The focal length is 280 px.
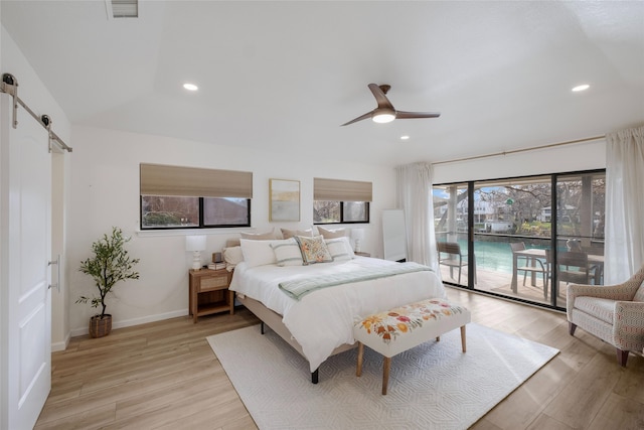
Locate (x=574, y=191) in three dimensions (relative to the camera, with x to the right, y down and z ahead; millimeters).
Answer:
(3416, -314, 3742)

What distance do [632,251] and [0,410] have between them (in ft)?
17.5

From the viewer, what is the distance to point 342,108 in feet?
9.99

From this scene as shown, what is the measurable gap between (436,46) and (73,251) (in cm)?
401

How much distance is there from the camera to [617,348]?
2492 mm

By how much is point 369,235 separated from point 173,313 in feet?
11.7

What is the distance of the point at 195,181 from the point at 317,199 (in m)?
1.97

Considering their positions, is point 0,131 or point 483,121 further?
point 483,121

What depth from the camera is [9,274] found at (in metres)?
1.38

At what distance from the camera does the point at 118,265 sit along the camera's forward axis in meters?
3.12

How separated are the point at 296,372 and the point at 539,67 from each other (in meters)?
3.19

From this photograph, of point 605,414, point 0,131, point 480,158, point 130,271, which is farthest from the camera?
point 480,158

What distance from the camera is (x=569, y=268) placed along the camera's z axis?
383 cm

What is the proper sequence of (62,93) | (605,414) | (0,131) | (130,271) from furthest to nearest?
1. (130,271)
2. (62,93)
3. (605,414)
4. (0,131)

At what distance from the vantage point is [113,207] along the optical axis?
3.23 metres

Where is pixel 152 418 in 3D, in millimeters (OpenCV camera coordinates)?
(-1141, 1368, 1858)

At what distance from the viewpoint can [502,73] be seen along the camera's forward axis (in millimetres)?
2270

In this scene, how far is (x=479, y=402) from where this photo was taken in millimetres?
1997

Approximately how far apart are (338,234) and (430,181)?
210 cm

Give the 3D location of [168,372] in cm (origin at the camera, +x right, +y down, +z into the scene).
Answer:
(-133, 136, 240)

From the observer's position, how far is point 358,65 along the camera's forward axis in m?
2.17

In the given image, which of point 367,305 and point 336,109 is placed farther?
point 336,109
